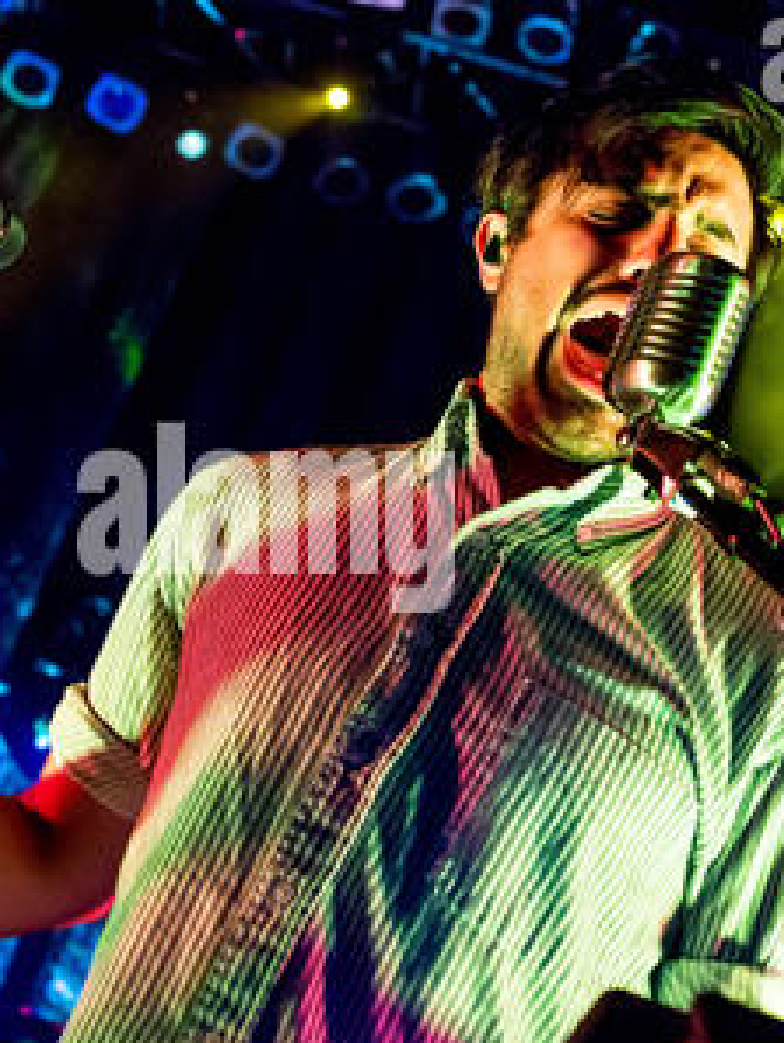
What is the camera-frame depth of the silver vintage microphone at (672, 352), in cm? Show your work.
Edges: (701, 254), (637, 421)
Real size parallel to the image plane ≈ 20.8 cm
Size in pixels = √((701 - 637)² + (421 - 254)²) = 179 px
Focal length ≈ 1170 px
Depth = focal length · real size / size in pixels = 1170 · 20.8 / 179 = 136.0 cm
